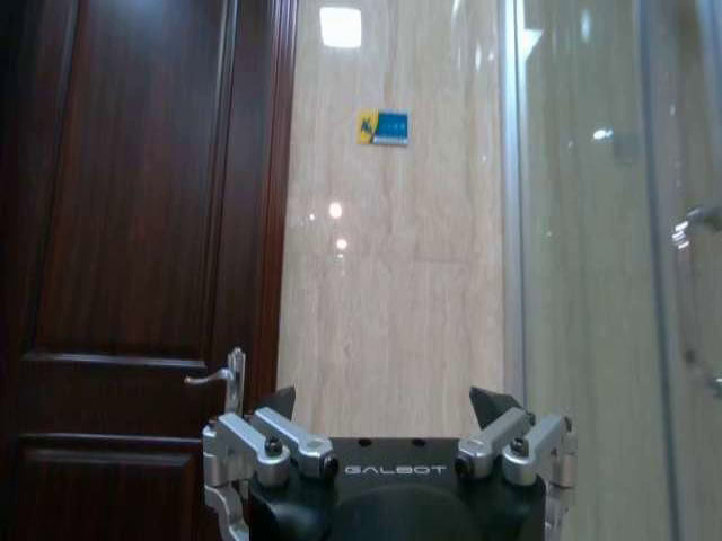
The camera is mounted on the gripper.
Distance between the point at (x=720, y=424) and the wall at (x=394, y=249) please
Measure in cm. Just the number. 56.7
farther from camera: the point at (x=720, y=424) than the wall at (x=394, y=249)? no
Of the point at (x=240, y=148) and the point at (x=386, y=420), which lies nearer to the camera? point at (x=386, y=420)
